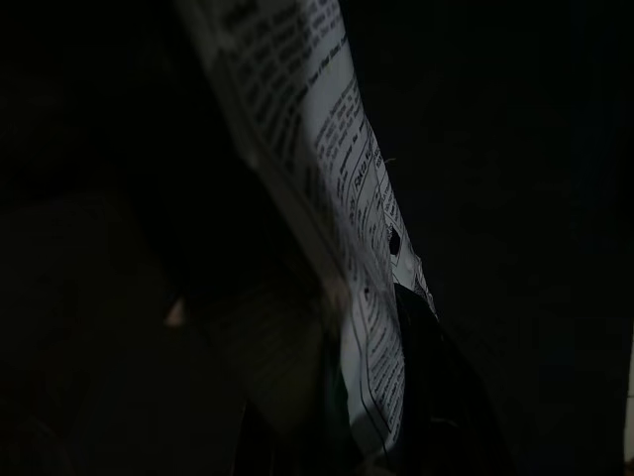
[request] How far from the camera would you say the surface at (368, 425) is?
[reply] 6.3cm
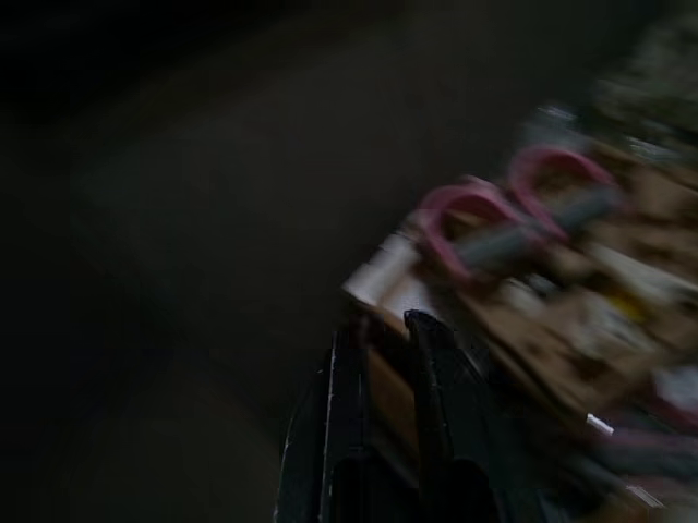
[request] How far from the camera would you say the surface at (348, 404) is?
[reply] 7.6cm
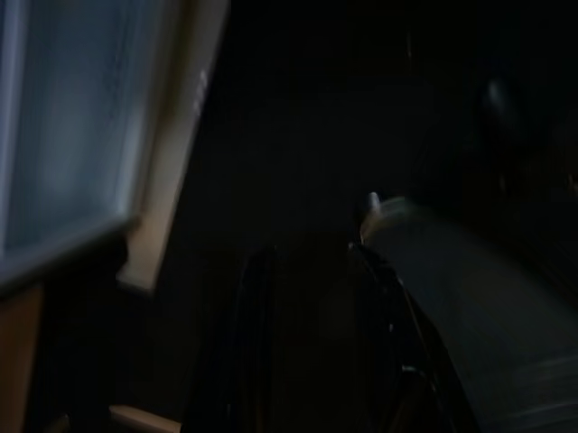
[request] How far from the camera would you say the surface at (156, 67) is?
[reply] 45.9cm
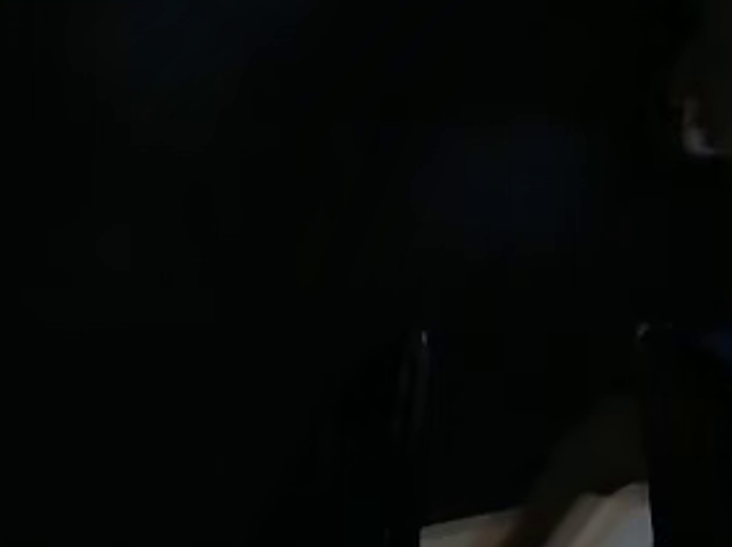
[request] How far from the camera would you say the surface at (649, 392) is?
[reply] 10.1cm
